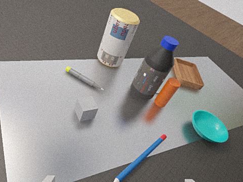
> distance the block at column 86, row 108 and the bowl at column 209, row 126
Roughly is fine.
0.28 m
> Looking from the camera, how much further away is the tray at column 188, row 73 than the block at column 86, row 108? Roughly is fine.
0.25 m
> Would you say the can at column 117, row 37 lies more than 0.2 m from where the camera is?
yes
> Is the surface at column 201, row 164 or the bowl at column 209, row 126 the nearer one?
the surface at column 201, row 164
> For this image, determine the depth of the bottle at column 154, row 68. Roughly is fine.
0.39 m
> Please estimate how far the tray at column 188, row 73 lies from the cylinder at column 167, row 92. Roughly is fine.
0.20 m
